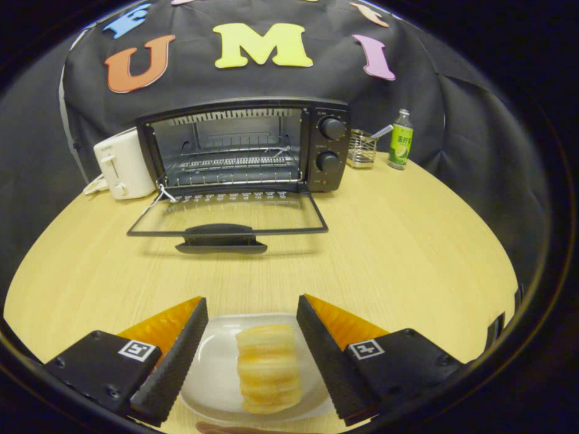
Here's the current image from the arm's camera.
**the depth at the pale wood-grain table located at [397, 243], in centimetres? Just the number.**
24.4

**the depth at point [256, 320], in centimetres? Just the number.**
14.7

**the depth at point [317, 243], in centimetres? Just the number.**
24.1

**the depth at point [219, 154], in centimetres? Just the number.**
41.9

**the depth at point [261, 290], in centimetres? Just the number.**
18.2

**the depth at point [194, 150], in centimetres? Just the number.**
39.7

